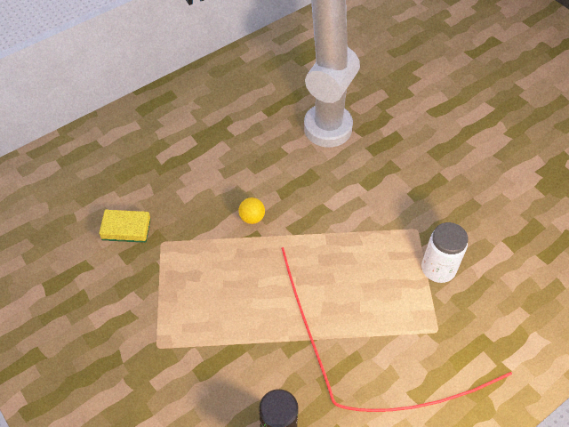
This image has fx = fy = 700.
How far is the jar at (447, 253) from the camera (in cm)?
134.2
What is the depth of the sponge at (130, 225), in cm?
148.9
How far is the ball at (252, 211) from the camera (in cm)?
148.1
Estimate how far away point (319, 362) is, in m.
1.334
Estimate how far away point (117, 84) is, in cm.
168.8
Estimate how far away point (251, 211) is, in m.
1.475
